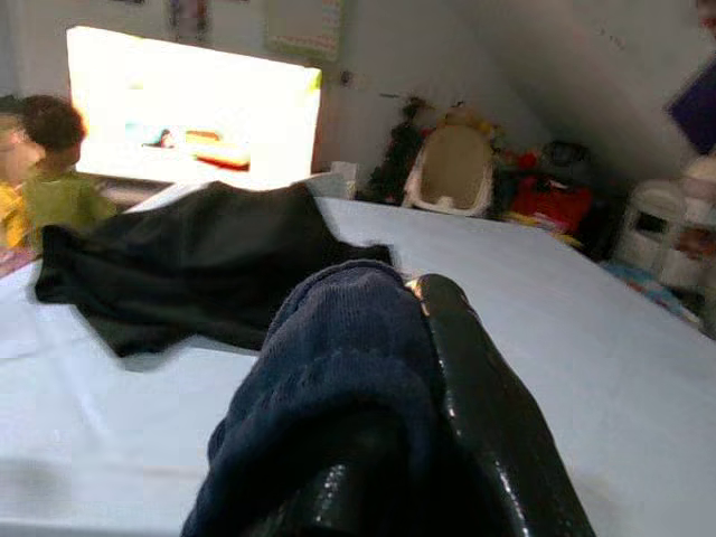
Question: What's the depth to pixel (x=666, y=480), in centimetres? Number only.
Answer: 29.7

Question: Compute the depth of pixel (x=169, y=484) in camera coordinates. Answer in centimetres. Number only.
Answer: 22.9

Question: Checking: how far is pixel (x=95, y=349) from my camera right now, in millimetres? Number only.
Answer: 320

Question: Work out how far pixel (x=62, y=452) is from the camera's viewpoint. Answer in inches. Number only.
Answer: 9.3

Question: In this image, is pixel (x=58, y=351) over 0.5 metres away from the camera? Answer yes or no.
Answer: No.

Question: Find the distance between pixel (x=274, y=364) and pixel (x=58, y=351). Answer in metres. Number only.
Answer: 0.313

